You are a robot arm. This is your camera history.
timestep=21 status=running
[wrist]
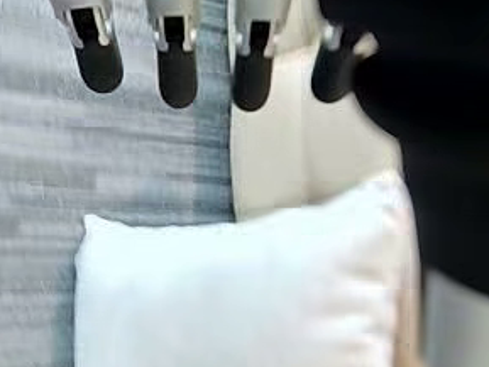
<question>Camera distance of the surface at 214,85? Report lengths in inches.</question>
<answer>29.6 in from the camera.</answer>
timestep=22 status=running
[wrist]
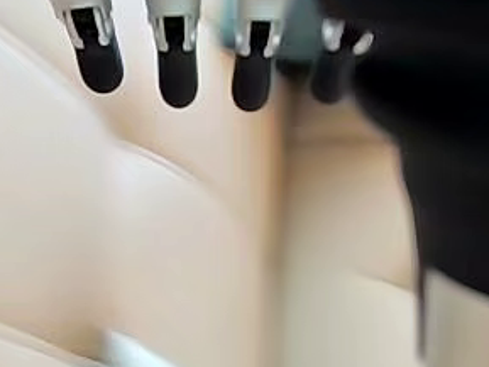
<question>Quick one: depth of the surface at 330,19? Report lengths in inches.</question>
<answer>Somewhere near 2.5 in.</answer>
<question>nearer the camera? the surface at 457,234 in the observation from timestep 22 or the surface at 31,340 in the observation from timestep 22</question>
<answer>Closer: the surface at 457,234 in the observation from timestep 22</answer>
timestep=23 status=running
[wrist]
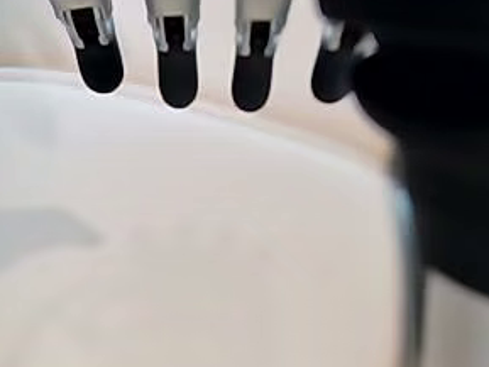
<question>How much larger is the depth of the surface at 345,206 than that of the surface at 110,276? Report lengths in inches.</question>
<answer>The surface at 345,206 is farther by 3.2 in.</answer>
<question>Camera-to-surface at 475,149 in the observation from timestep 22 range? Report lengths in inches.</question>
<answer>I'd say 2.1 in.</answer>
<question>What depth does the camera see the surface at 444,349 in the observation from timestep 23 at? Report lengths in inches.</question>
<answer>It's roughly 2.8 in from the lens.</answer>
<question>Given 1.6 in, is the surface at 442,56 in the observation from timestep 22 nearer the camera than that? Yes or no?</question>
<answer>No.</answer>
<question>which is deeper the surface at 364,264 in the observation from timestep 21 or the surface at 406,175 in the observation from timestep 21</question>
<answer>That's the surface at 364,264 in the observation from timestep 21.</answer>
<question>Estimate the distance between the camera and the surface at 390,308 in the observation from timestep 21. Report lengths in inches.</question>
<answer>About 14.4 in.</answer>
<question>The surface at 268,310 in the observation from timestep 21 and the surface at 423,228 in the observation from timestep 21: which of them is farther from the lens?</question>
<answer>Probably the surface at 268,310 in the observation from timestep 21.</answer>
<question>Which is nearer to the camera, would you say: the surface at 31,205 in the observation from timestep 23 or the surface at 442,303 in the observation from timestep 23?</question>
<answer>Going with the surface at 442,303 in the observation from timestep 23.</answer>
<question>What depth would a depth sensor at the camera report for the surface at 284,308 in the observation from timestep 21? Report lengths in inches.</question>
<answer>Its depth is about 15.7 in.</answer>
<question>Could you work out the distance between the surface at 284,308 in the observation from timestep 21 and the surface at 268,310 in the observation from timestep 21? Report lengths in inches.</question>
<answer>I'd say 0.7 in.</answer>
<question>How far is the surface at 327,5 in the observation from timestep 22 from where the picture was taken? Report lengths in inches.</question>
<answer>Approximately 2.5 in.</answer>
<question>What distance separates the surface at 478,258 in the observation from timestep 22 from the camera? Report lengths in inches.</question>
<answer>Around 2.3 in.</answer>
